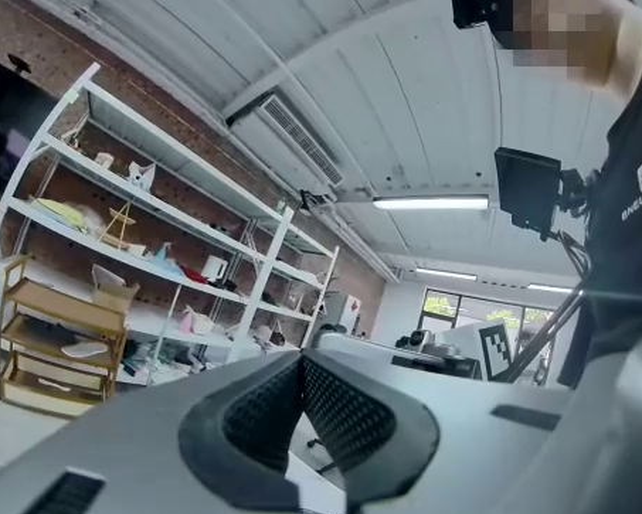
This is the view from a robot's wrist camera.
Let me know the depth of the surface at (299, 249). (in cm) Just the number.
305
Which is the more faraway one, the surface at (131, 186) or the surface at (156, 101)?
surface at (156, 101)
Which is nearer to us in this shot, the surface at (411, 217) or the surface at (226, 78)?
surface at (226, 78)
What is the distance between the camera and the surface at (141, 349) (cm)? Just the number.
142
how far between the surface at (411, 217) and the surface at (131, 186)
(in cm) Just the number.
335
